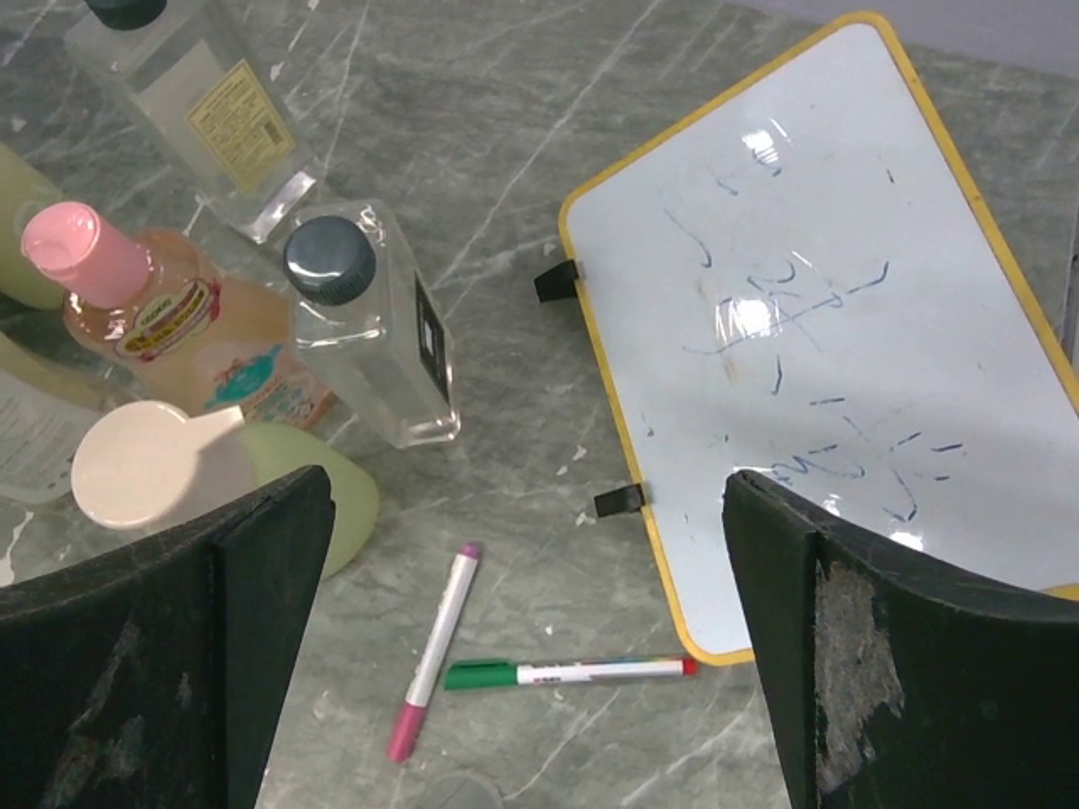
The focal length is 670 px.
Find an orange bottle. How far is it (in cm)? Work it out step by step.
Location: (204, 336)
Edge pixels: (138, 376), (210, 262)
Apparent span = √((210 - 138)² + (376 - 262)²) = 135 px
Real span ≈ 6.2 cm
Distance = focal length · real span / apparent span = 670 · 6.2 / 135 = 30.8 cm
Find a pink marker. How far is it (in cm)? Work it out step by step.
Location: (410, 720)
Edge pixels: (395, 760), (473, 544)
Apparent span = √((473 - 395)² + (760 - 544)²) = 230 px
Real span ≈ 12.3 cm
Distance = focal length · real span / apparent span = 670 · 12.3 / 230 = 35.8 cm
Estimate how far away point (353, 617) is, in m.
0.393
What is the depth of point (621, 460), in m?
0.415
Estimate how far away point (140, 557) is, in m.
0.090
